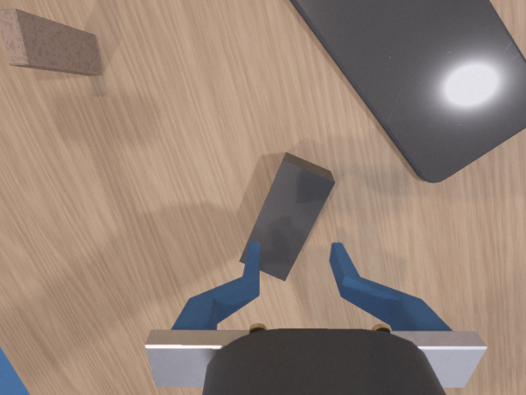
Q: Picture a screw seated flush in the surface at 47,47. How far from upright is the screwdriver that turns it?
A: 90 degrees
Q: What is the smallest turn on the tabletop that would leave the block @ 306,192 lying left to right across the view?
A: 68 degrees
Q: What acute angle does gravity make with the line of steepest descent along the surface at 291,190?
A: 90 degrees
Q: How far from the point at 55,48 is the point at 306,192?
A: 0.16 m
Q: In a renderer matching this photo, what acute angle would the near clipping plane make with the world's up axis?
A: 71 degrees
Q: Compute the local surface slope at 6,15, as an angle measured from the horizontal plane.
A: 1 degree
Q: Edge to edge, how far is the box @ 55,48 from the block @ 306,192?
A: 0.14 m
